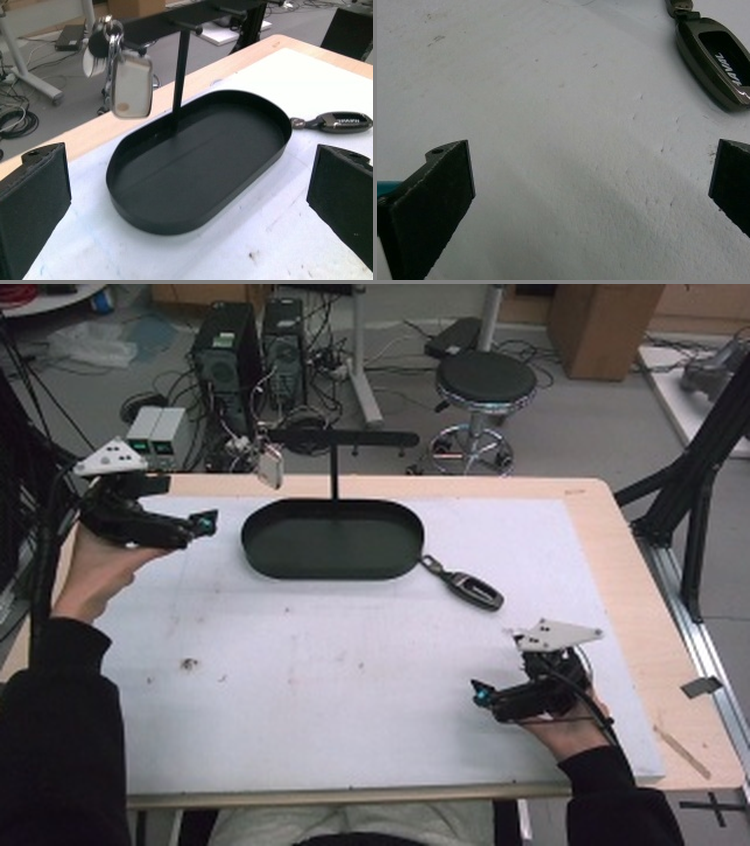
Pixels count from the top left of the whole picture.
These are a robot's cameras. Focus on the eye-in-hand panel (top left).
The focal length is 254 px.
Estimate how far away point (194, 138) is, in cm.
39.4
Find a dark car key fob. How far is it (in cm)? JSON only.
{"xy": [337, 123], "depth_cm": 39.6}
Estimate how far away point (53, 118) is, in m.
1.401
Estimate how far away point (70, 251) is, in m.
0.272
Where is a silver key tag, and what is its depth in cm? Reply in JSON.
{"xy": [130, 85], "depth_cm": 24.2}
